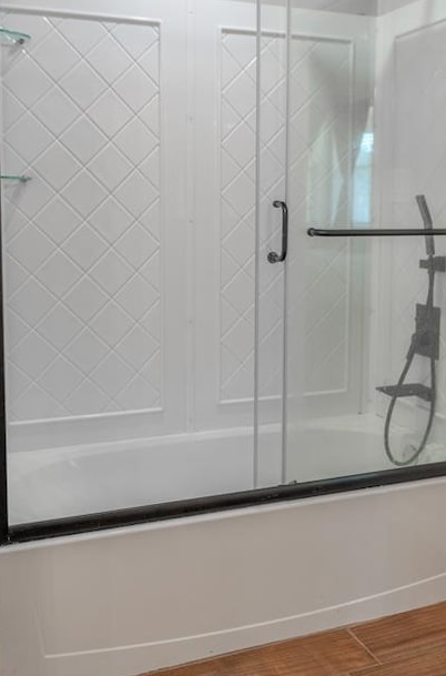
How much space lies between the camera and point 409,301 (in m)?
2.34

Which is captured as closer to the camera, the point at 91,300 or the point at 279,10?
the point at 279,10

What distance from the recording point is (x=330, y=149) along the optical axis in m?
2.11

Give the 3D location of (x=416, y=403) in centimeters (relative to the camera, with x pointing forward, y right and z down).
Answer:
(240, 60, 20)

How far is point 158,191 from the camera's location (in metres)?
2.64

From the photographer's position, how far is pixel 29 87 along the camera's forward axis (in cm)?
242

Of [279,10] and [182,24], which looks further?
[182,24]

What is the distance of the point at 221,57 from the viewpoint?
104 inches

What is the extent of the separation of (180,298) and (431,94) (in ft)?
3.62

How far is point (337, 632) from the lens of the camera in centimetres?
220

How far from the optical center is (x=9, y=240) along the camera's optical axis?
97.8 inches

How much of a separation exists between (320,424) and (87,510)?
70 centimetres

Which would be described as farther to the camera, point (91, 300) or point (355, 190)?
point (91, 300)

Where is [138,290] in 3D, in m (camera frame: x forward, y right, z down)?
(2.69, -0.30, -0.17)

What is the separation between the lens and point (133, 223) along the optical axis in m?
2.64

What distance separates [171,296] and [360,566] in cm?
111

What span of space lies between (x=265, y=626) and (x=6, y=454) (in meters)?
0.87

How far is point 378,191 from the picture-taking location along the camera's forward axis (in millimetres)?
2206

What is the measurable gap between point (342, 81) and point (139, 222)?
90cm

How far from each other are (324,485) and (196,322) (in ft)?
2.85

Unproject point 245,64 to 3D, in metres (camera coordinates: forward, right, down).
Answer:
(2.68, 0.08, -0.99)
